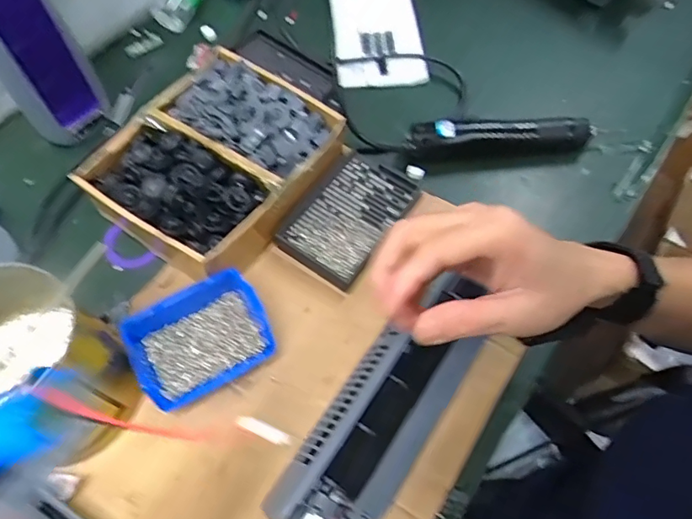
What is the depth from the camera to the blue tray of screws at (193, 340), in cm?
45.3
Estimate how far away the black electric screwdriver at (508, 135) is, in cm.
56.9
